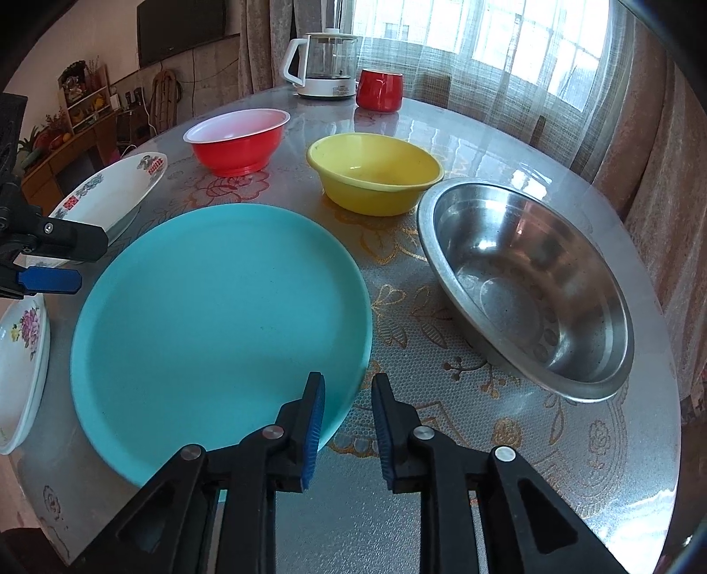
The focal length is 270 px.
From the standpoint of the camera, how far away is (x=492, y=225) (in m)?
0.180

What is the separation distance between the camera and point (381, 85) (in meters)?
0.369

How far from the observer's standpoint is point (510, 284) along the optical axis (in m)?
0.188

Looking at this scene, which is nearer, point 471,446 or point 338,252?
point 471,446

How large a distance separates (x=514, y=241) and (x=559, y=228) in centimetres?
4.3

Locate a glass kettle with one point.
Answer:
(323, 66)

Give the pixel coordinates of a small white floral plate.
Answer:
(22, 353)

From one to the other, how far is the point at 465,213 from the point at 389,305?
0.287 feet

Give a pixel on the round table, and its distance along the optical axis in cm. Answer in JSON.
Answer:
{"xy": [486, 420], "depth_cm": 13.0}

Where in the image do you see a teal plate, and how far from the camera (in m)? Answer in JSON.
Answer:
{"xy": [221, 318], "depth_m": 0.152}

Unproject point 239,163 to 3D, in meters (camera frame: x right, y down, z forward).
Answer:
(-0.107, -0.144, 0.226)

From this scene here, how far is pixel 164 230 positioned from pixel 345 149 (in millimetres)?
183

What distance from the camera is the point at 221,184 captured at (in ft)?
0.781

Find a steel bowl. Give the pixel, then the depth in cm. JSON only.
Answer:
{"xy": [526, 287], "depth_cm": 18.7}

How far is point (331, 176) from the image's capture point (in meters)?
0.183

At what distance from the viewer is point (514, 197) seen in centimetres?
16.9

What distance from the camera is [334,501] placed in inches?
4.09

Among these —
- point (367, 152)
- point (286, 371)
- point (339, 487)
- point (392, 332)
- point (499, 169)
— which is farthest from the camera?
point (499, 169)

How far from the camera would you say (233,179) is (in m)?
0.244

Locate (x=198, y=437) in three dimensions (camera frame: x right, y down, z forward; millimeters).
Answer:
(-76, 66, 112)

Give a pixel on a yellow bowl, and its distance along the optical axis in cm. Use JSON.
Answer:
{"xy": [376, 177], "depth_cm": 25.0}

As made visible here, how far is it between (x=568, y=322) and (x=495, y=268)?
3.08 inches
